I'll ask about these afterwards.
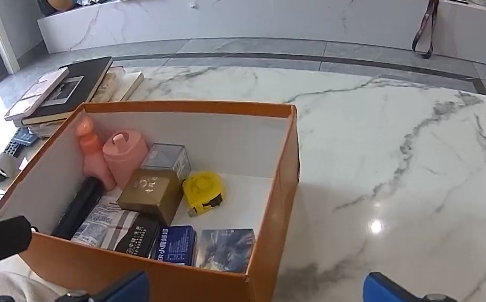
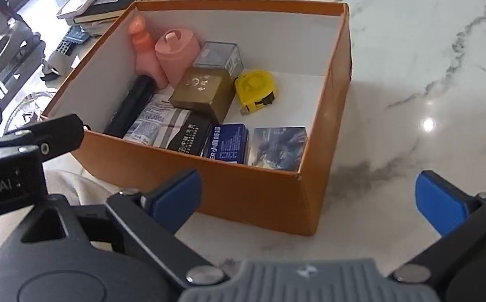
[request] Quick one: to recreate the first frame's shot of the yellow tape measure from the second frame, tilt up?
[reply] Yes.
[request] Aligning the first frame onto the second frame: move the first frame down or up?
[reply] Up.
